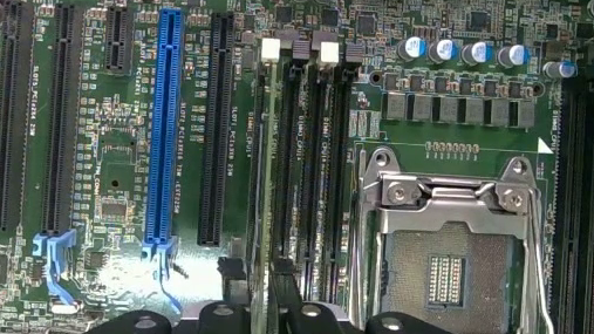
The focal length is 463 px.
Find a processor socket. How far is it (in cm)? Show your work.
Location: (448, 266)
Endpoints: (350, 248), (542, 263)
Size in pixels = sqrt((542 - 350)^2 + (263 - 248)^2) = 193 px
True size: about 7.6 cm
Depth = focal length * true size / size in pixels = 463 * 7.6 / 193 = 18.2 cm
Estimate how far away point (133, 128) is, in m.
0.186
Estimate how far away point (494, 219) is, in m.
0.178
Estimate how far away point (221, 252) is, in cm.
18.4
